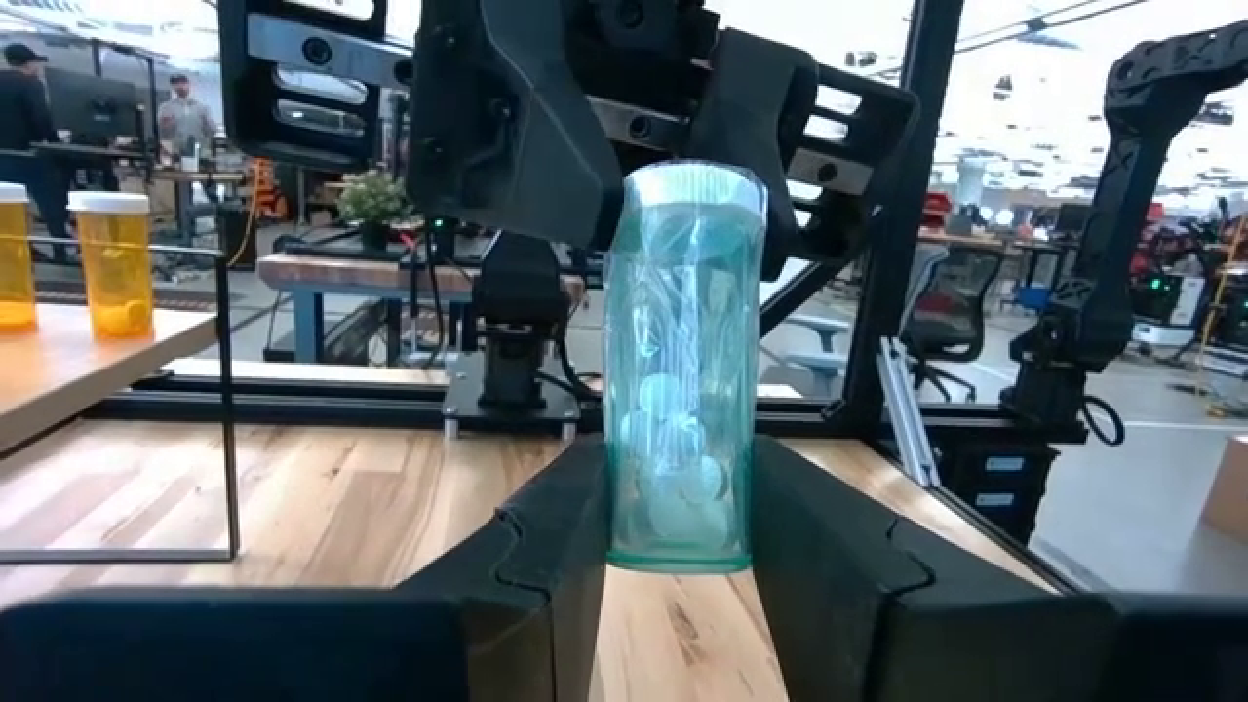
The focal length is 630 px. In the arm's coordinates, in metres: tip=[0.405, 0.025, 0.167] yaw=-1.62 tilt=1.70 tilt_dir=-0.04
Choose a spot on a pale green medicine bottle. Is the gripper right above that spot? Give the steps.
Pale green medicine bottle: pixel (681, 371)
Going straight down, the gripper lands at: (686, 466)
Gap right in the picture ≈ -0.003 m
Gap up in the picture ≈ -0.005 m, ignoring height (the point only appears above the landing spot because of the viewpoint)
Picture right, in the arm's axes = (cos(yaw), sin(yaw)) = (cos(-1.62), sin(-1.62)) = (-0.049, -0.999)
Picture up, in the arm's axes = (-sin(yaw), cos(yaw)) = (0.999, -0.049)
Move = gap right · picture right + gap up · picture up = -0.003 · (-0.049, -0.999) + (-0.005) · (0.999, -0.049) = (-0.005, 0.003) m
Goal = tip + move = (0.405, 0.025) + (-0.005, 0.003) = (0.400, 0.028) m
Length of the move = √((-0.005)² + 0.003²) = 0.006 m
Lined up (within 0.02 m)? 0.006 < 0.02, so yes
